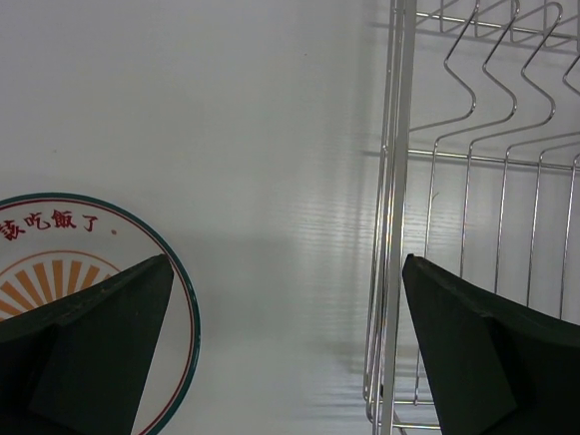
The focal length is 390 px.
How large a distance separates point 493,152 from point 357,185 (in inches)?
4.84

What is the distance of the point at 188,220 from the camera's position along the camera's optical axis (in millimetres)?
302

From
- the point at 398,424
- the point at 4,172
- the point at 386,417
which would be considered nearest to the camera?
the point at 386,417

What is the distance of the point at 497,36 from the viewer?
0.33m

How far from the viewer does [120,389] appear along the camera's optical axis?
0.11 meters

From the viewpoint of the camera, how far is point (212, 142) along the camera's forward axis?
0.30m

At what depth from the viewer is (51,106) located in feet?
0.96

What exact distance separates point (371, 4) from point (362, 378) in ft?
1.00

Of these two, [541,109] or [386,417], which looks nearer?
[386,417]

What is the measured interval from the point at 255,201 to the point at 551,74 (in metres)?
0.28

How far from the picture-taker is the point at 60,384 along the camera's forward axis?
3.23 inches

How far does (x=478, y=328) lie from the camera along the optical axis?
8.5 centimetres

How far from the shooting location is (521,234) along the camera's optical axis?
32.7 centimetres

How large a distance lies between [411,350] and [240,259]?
0.16 metres

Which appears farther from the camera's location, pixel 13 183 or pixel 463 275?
pixel 463 275

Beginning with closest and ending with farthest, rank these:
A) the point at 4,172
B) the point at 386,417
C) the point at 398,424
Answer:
the point at 386,417
the point at 4,172
the point at 398,424

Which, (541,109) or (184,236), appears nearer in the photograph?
(184,236)

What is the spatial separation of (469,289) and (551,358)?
0.04 metres

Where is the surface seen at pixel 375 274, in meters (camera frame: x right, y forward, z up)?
(0.069, 0.313, -0.046)

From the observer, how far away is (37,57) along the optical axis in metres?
0.29

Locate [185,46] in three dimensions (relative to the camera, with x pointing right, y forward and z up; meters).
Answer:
(-0.081, 0.303, 0.132)

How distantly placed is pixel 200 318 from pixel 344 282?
0.12 m

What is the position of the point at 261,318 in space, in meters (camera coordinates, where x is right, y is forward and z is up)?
(-0.022, 0.306, -0.079)
